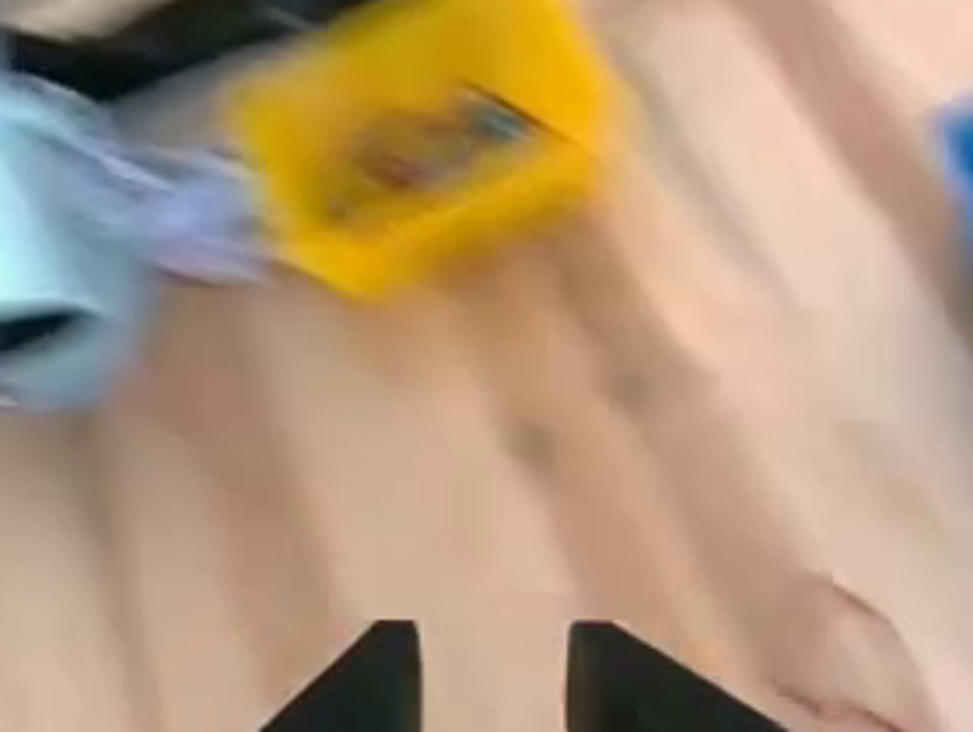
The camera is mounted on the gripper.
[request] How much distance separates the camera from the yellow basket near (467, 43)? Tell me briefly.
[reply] The distance between the lens and the yellow basket near (467, 43) is 533 mm.
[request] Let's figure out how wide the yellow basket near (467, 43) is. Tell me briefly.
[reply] The yellow basket near (467, 43) has a width of 156 mm.
